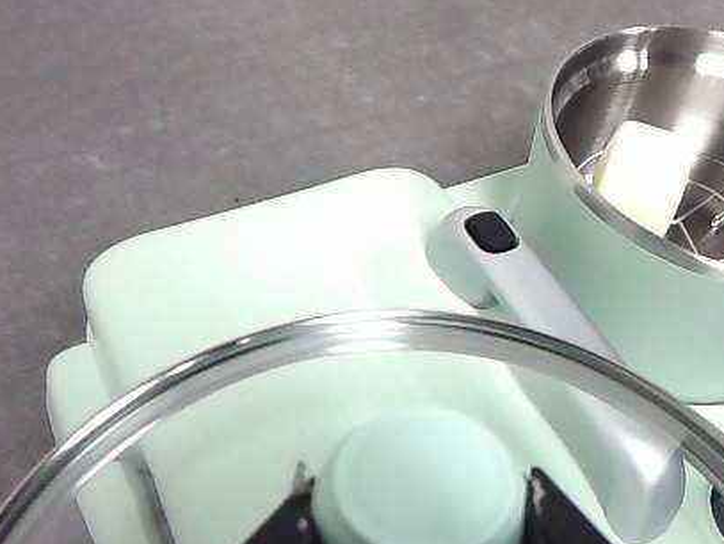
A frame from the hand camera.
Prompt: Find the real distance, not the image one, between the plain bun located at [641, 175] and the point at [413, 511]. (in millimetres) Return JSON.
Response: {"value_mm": 281}

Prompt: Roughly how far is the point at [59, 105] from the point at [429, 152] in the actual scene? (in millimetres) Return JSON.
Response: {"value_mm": 232}

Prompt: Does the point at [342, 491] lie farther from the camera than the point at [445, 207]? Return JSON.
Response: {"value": false}

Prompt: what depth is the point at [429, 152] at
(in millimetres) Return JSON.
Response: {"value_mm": 521}

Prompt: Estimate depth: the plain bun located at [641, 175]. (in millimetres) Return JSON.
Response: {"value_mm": 344}

